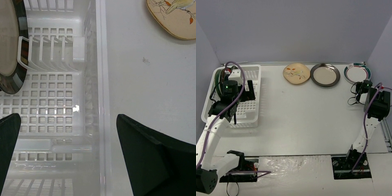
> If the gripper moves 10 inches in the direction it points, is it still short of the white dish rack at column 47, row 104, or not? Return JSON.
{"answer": false}
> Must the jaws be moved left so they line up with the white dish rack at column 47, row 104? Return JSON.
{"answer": true}
